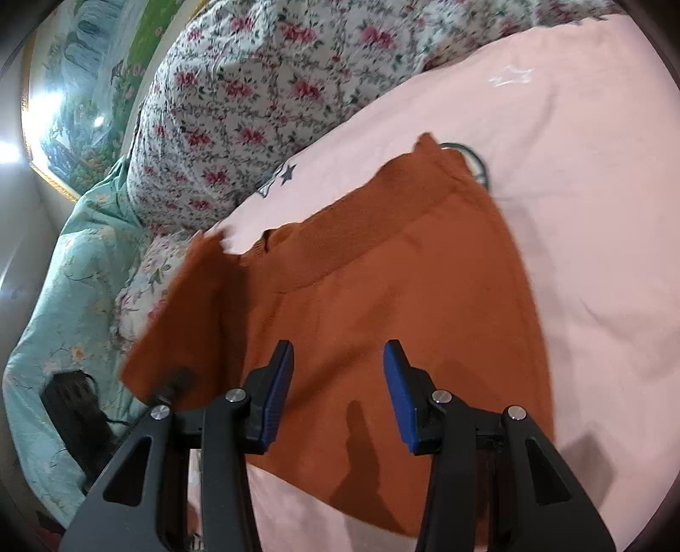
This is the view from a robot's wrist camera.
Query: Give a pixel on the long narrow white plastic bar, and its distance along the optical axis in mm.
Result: This image doesn't seem to have a long narrow white plastic bar in it.
Query: Give the pixel coordinates of an orange garment.
Result: column 383, row 306
Query: So how far is the point at column 370, row 444 from the point at column 214, row 471?
Result: approximately 124 mm
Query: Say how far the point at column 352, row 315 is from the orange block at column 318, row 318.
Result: The camera can't see the orange block from here.
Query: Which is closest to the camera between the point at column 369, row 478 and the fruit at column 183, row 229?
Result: I can't tell, because I don't see any fruit.
